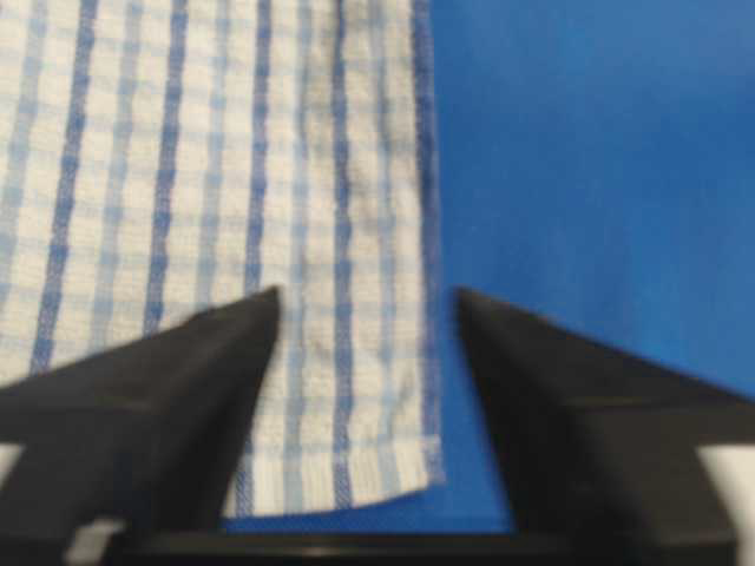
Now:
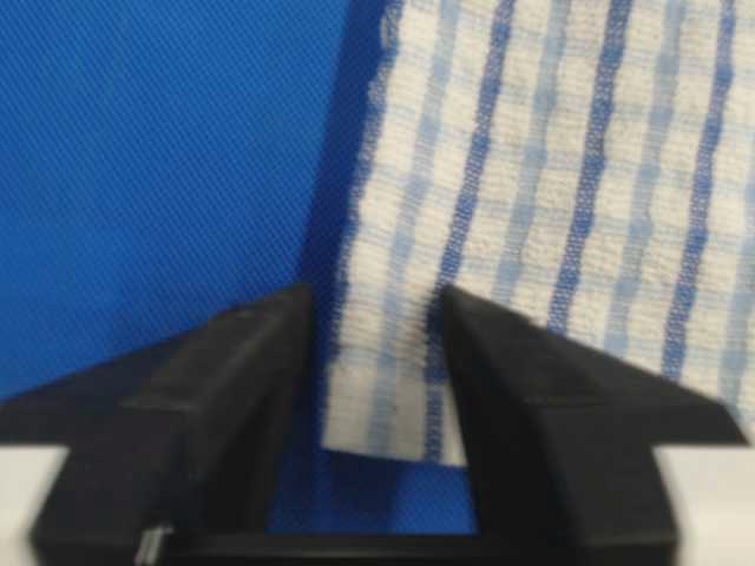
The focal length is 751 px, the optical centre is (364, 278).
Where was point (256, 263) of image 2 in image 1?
out of view
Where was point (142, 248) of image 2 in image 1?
out of view
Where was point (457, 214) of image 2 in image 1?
[41, 311]
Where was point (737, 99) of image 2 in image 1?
[274, 203]
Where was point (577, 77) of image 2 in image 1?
[141, 195]
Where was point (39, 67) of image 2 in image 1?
out of view
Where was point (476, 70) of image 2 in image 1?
[53, 196]
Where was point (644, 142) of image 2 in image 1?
[200, 241]
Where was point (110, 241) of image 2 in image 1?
out of view
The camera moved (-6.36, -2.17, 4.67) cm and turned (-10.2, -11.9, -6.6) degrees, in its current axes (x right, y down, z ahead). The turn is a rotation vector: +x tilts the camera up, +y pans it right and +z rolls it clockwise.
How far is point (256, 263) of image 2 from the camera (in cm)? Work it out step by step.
Match in image 1: out of view, so can't triangulate
Depth ≈ 16.6 cm
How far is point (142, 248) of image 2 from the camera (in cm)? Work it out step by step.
Match in image 1: out of view, so can't triangulate
Depth ≈ 16.5 cm
